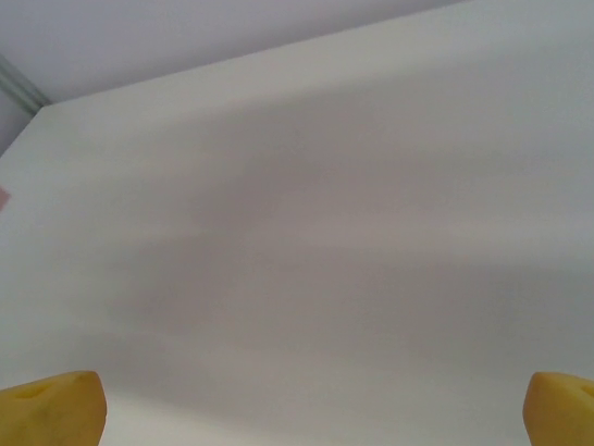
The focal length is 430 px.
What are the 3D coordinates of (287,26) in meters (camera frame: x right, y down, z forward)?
(-0.012, -0.265, 0.575)

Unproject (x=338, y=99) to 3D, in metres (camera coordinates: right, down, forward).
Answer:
(0.043, -0.127, 0.436)

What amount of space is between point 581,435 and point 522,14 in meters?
0.422

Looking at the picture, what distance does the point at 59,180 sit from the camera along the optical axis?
61.2cm

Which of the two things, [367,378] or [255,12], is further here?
[255,12]

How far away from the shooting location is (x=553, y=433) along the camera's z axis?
0.269 feet

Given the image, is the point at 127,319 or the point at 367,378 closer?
the point at 367,378

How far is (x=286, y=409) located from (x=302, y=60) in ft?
1.295

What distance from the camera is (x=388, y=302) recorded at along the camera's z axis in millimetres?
283

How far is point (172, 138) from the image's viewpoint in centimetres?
53.8

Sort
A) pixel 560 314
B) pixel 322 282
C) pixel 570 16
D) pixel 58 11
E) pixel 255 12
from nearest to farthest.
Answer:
1. pixel 560 314
2. pixel 322 282
3. pixel 570 16
4. pixel 255 12
5. pixel 58 11

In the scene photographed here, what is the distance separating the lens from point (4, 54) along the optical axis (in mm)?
771

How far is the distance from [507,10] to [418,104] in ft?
0.450

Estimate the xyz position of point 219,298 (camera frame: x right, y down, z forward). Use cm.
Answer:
(-6.4, 6.2, 35.2)

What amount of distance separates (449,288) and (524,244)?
55mm

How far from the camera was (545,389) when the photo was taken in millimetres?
85

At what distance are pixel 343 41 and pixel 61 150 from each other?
461 millimetres

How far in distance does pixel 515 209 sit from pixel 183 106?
0.444 metres

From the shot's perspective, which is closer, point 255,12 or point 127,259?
point 127,259

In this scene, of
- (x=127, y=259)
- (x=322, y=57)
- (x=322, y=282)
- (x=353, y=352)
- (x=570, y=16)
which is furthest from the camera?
(x=322, y=57)

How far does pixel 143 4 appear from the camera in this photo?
606mm

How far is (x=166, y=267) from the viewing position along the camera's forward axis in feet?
1.323

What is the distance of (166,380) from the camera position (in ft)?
1.074
